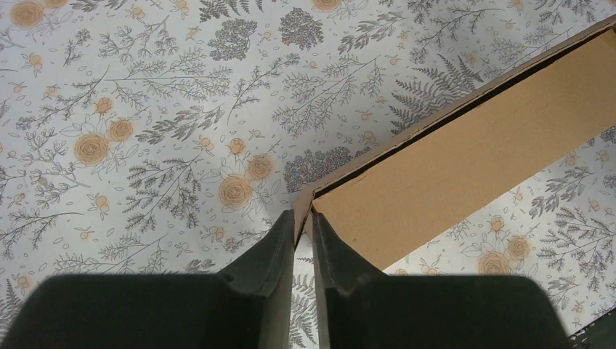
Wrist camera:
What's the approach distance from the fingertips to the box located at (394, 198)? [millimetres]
33mm
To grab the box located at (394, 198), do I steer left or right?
right
